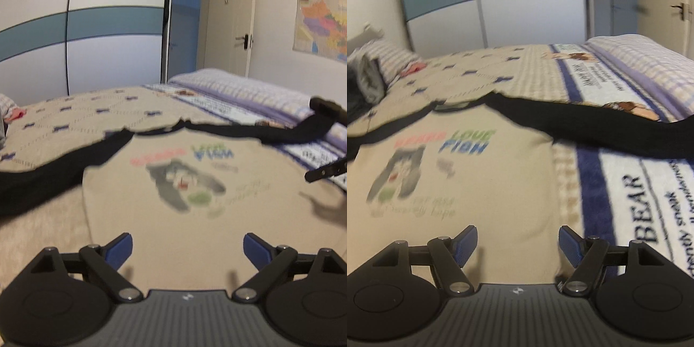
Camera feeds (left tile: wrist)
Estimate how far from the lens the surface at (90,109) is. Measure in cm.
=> around 72.8 centimetres
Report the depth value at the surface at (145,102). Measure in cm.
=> around 80.7 centimetres
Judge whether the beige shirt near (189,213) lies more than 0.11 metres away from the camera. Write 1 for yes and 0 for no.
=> 1
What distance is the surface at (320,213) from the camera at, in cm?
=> around 23.5 centimetres
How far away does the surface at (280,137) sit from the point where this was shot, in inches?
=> around 17.9 inches
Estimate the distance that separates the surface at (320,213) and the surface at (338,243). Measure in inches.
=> around 2.4 inches
